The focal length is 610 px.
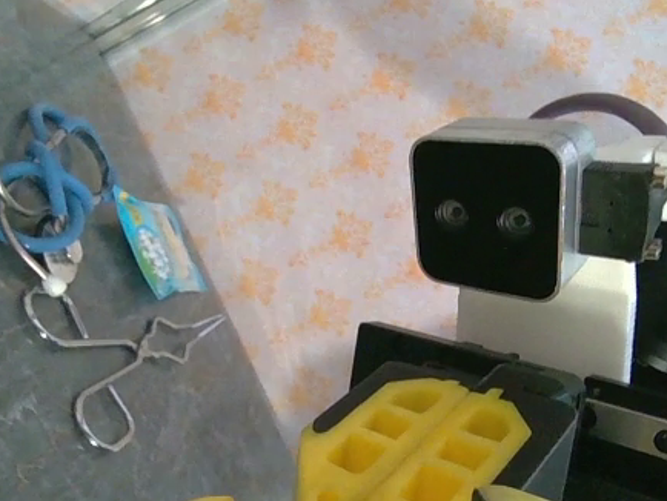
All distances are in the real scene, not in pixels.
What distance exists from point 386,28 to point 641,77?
0.287 m

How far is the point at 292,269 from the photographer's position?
0.709 meters

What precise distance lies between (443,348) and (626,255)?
0.055 meters

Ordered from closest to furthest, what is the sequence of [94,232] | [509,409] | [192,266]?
[509,409], [94,232], [192,266]

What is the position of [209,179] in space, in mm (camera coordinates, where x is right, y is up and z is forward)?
(-147, 84, 732)

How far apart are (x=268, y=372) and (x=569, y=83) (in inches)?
18.60

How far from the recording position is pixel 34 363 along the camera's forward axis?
0.325 m

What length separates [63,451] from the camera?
31.0cm

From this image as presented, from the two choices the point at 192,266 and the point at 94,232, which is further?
the point at 192,266

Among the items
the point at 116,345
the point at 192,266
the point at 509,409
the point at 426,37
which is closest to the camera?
the point at 509,409

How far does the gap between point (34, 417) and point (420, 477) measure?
254 mm

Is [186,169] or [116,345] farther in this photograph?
[186,169]

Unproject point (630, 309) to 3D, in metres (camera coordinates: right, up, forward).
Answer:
(0.081, -0.016, 0.160)

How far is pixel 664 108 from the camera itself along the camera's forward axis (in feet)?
2.159

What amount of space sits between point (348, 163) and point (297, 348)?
0.222m

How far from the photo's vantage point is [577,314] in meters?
0.168

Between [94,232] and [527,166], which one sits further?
[94,232]

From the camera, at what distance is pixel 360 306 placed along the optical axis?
694 millimetres

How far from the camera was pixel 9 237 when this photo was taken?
1.122ft

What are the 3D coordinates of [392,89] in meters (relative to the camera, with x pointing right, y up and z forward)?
(0.068, 0.182, 0.703)

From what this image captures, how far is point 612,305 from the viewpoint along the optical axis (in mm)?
161

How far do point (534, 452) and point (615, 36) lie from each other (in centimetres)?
67.2

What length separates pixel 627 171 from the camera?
0.138 meters
